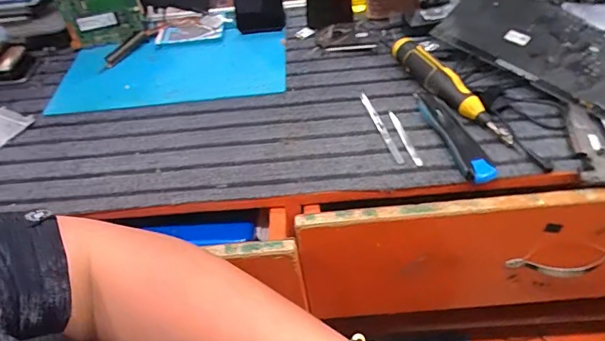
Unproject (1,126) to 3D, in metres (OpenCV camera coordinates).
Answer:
(-0.441, -0.064, 0.679)

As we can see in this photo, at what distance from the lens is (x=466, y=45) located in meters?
0.657

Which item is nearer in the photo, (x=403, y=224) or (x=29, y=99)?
(x=403, y=224)

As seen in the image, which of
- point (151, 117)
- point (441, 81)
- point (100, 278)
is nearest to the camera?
point (100, 278)

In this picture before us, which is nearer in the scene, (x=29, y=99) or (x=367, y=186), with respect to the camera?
(x=367, y=186)

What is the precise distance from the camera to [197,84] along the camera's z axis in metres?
0.691

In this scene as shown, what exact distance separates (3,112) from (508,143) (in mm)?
715

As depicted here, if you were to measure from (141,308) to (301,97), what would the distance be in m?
0.384

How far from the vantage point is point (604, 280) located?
0.566 m

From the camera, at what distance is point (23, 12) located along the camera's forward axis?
2.695 feet

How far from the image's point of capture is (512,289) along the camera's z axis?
1.881 feet

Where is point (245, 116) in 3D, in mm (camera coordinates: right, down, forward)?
(-77, -73, 624)

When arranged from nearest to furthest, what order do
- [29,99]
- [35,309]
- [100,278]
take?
[35,309] < [100,278] < [29,99]

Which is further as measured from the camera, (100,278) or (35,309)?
(100,278)

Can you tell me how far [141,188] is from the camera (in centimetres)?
54.8

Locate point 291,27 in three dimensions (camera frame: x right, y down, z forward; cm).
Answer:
(-1.9, -24.8, 79.8)

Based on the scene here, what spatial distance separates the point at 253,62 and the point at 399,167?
31.8 cm

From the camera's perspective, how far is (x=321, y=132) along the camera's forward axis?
581 mm

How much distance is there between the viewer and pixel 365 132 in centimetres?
57.0

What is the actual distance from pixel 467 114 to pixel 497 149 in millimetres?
62

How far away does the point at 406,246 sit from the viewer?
49.6 cm

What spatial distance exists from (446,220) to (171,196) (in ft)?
1.021

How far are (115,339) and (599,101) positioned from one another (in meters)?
0.565
